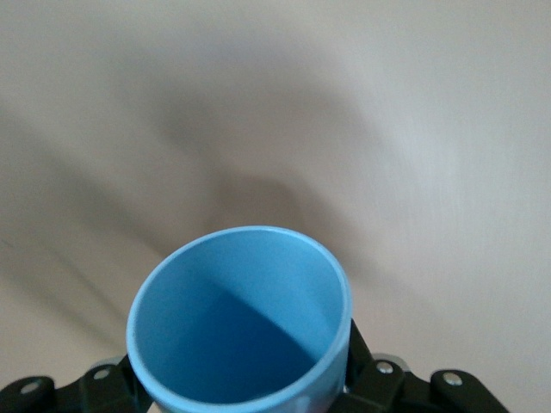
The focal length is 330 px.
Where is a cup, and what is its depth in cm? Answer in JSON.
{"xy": [238, 329], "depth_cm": 15.6}
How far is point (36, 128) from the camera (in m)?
0.198
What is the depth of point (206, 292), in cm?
14.0
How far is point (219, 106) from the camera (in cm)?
18.0
